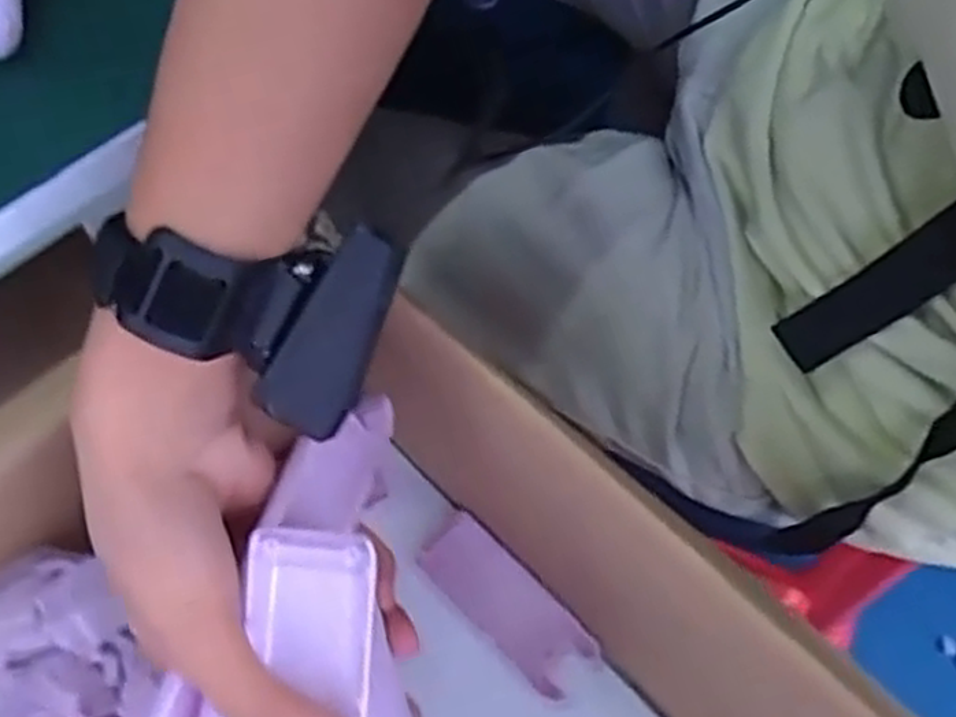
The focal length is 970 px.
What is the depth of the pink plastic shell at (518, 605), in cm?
53.1
